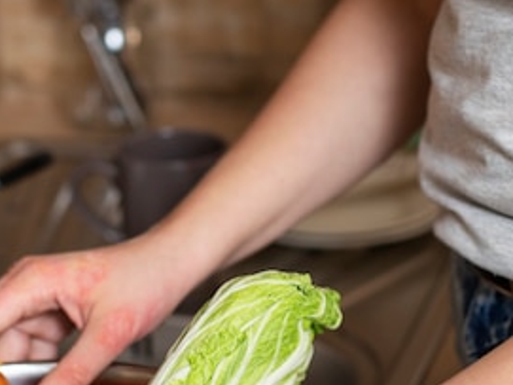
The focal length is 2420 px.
**Question:** At what distance from the camera does the white plate at (x=370, y=211) appear? Answer in a sentence.
**Answer:** The camera is 1.90 m from the white plate at (x=370, y=211).

